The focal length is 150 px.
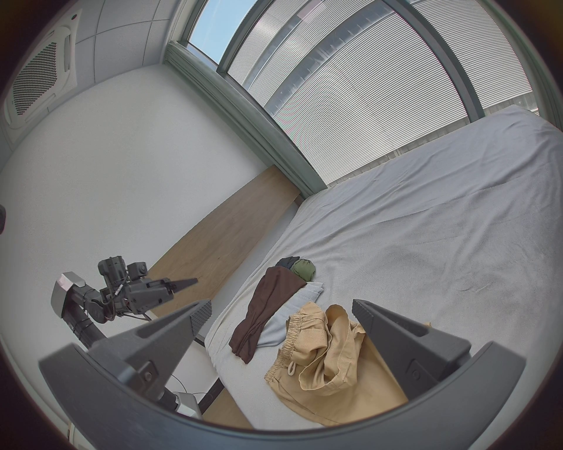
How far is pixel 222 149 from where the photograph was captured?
1222 millimetres

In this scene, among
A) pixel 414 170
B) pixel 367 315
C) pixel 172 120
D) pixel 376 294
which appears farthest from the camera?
pixel 172 120

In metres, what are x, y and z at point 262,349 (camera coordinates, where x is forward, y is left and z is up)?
(0.428, 0.064, -0.421)

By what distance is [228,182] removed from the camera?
1177 mm

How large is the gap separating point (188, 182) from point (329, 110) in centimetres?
118.6

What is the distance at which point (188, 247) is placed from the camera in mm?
841

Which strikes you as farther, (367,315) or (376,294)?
(376,294)

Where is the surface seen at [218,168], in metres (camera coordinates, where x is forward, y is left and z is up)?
(1.151, 0.515, 0.468)

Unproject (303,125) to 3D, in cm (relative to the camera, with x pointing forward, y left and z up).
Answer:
(114.7, -19.2, 84.6)

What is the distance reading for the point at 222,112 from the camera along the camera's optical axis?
48.72 inches

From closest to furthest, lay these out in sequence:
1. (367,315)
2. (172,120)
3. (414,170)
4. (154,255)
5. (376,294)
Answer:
1. (367,315)
2. (376,294)
3. (414,170)
4. (154,255)
5. (172,120)

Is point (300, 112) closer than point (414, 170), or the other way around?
point (414, 170)

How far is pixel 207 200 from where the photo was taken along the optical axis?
1.040m

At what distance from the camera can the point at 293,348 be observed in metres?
0.278

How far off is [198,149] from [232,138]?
388 millimetres

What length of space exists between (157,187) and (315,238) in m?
1.068

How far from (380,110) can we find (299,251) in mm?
1113

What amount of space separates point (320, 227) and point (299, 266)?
31.1cm

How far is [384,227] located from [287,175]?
110.4cm

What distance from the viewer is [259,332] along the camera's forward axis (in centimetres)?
46.1

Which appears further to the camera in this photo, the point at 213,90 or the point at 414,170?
the point at 213,90

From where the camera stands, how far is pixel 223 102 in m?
1.122

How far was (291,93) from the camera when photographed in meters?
1.002
